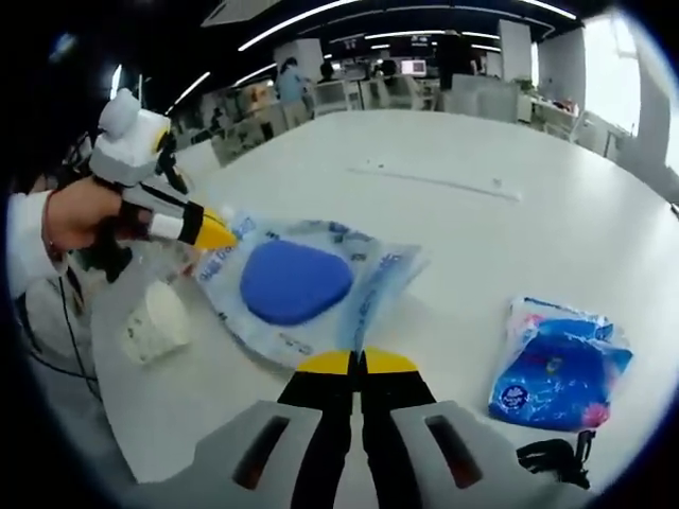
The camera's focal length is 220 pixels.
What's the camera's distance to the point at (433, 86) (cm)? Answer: about 222.5 cm
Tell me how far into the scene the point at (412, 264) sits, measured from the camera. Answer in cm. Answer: about 14.4 cm
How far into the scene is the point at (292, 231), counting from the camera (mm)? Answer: about 223 mm
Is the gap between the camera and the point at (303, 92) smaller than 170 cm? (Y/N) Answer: N
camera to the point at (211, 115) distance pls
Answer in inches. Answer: about 144.6 in
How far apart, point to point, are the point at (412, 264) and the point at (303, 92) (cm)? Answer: about 363.9 cm
